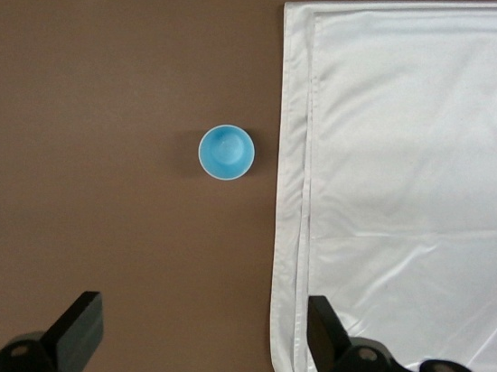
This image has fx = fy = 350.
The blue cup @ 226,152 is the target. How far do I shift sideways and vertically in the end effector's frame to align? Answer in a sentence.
Move the gripper 0.7 centimetres right and 7.0 centimetres up.
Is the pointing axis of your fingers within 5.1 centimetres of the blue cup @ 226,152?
nope
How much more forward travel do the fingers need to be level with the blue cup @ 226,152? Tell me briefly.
40.8 centimetres along the approach axis.
